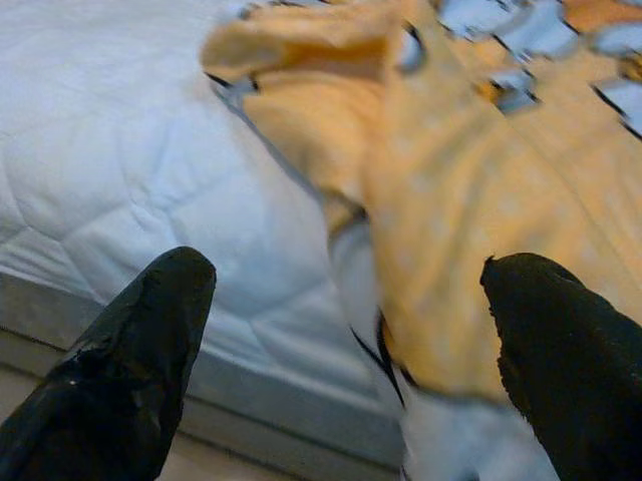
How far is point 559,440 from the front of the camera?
7.2 cm

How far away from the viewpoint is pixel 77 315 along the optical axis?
1.409 feet

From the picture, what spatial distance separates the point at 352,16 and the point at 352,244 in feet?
0.54

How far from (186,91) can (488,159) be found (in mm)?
290

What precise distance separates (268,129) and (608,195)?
245mm

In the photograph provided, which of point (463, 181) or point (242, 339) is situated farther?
point (242, 339)

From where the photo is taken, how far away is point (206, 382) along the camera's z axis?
17.16 inches

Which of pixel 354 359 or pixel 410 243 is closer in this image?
pixel 410 243

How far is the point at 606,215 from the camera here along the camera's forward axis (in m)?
0.26

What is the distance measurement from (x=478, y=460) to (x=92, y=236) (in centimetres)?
32.9

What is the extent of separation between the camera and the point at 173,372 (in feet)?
0.23

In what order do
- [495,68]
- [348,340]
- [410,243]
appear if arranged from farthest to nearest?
1. [495,68]
2. [348,340]
3. [410,243]

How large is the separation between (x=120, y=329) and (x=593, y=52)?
486mm

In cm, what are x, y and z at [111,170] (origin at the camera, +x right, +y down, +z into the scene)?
(-17.7, -5.7, 34.7)

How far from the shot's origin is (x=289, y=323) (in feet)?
1.01

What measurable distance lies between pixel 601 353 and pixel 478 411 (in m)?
0.17

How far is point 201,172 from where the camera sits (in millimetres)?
333

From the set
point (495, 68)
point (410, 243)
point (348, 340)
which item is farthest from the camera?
point (495, 68)

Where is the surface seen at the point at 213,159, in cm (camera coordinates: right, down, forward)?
(-8.8, -6.4, 33.6)

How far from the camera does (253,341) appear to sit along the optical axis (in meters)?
0.33

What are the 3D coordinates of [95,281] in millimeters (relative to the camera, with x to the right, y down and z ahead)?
(-200, 39, 362)

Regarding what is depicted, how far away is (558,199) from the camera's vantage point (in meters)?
0.23

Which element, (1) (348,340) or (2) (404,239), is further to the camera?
(1) (348,340)
